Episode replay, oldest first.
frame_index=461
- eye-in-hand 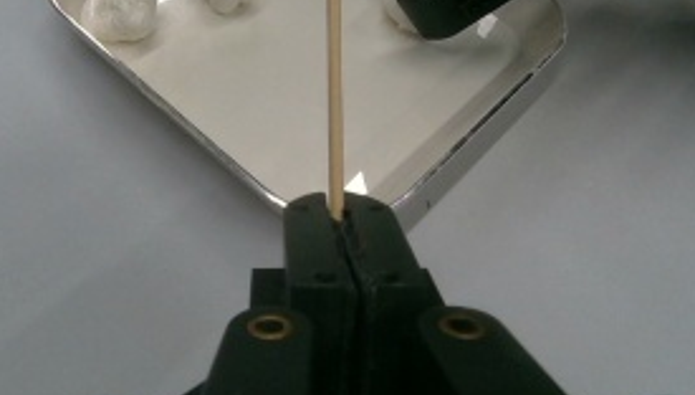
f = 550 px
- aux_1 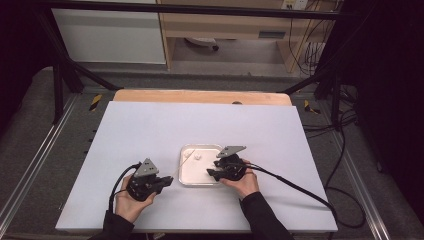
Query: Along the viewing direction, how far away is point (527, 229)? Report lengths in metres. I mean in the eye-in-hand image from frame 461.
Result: The z-distance from the camera to point (527, 229) is 0.186 metres.
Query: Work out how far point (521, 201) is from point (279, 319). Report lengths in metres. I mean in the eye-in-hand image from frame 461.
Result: In the real scene, point (521, 201) and point (279, 319) are separated by 0.139 metres, point to point.
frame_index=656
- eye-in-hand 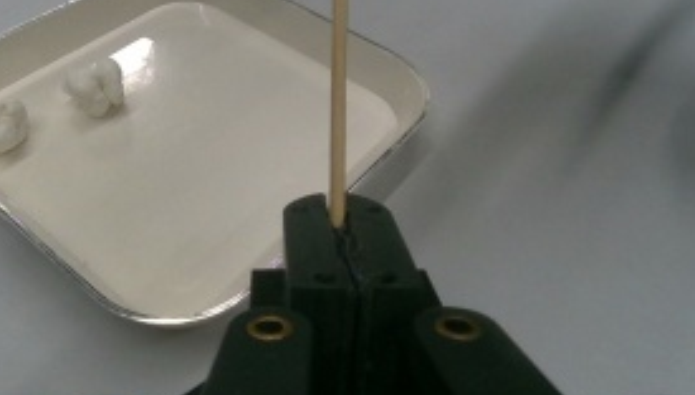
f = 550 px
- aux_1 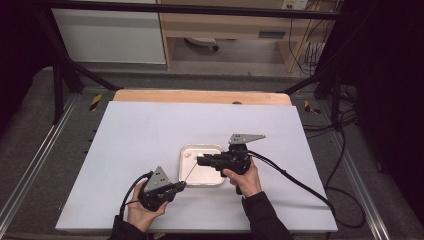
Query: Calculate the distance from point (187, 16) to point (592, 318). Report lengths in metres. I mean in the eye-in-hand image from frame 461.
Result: Measured in 3D, the distance from point (187, 16) to point (592, 318) is 0.171 metres.
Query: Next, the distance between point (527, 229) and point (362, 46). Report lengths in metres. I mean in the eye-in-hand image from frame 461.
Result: A string stretched from point (527, 229) to point (362, 46) would measure 0.089 metres.
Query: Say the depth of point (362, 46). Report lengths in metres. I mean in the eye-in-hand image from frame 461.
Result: The distance between the lens and point (362, 46) is 0.213 metres.
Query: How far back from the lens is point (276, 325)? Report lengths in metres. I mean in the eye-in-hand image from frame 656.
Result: The photo places point (276, 325) at a depth of 0.071 metres.
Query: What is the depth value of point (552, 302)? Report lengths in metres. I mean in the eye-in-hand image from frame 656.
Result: Point (552, 302) lies at roughly 0.187 metres from the camera.
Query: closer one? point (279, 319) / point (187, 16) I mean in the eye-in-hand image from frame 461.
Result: In the comparison between point (279, 319) and point (187, 16), the closer to the camera is point (279, 319).
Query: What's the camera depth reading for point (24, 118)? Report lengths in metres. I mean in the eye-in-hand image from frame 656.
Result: Point (24, 118) appears at a camera distance of 0.186 metres.
